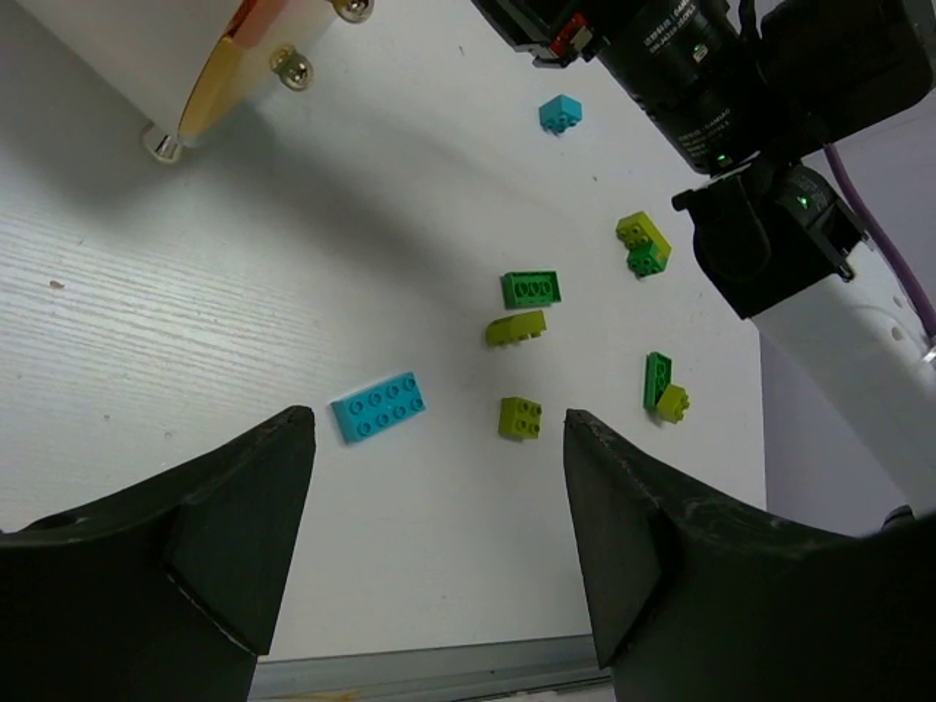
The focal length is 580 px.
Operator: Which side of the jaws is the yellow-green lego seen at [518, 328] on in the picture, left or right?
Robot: right
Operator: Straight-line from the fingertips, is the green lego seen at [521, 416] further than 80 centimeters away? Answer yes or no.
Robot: No
